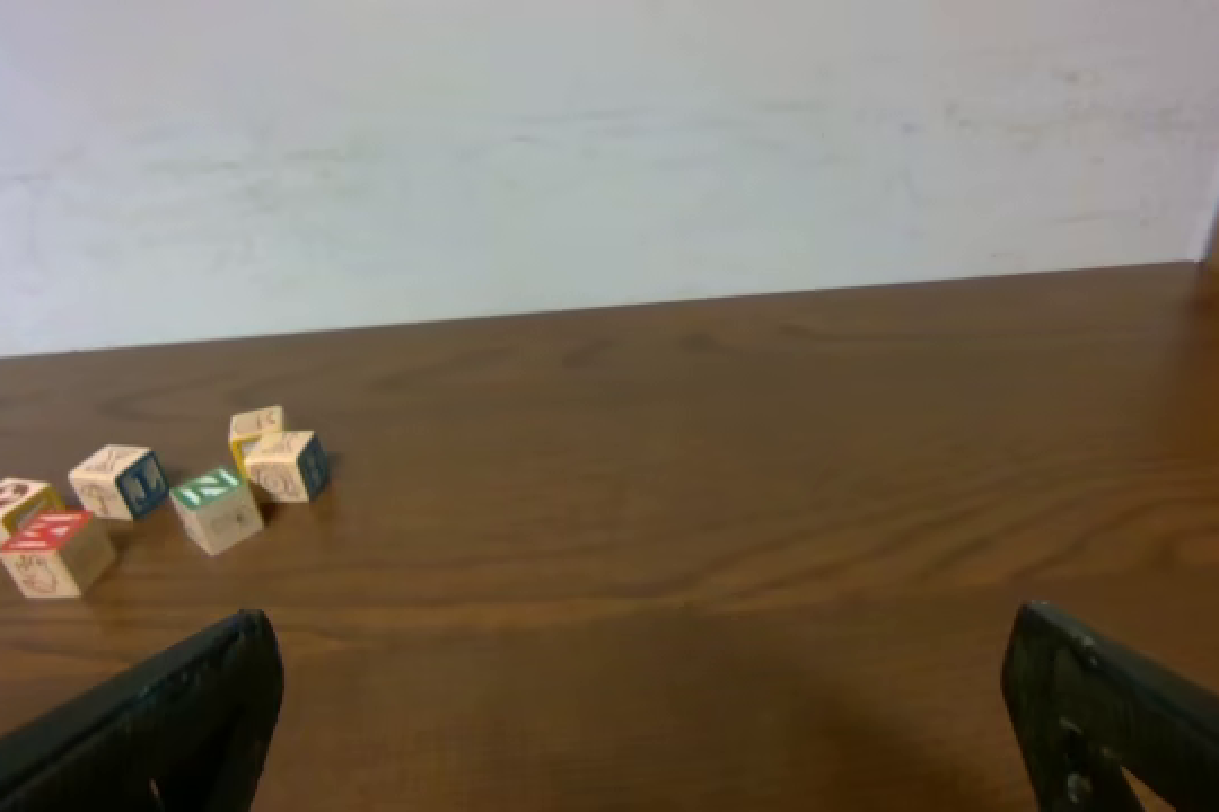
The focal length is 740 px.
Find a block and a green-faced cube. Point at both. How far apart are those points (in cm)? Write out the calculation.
Block: pixel (55, 553), depth ≈ 33.8 cm
Green-faced cube: pixel (215, 504), depth ≈ 36.6 cm
Offset across the image ≈ 6.3 cm
Depth offset = 36.6 - 33.8 = 2.8 cm
Straight-line distance = sqrt(offset across the image^2 + depth offset^2) = sqrt(6.3^2 + 2.8^2) = 6.9 cm
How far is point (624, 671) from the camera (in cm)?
29.8
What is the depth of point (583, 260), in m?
0.597
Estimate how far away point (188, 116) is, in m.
0.522
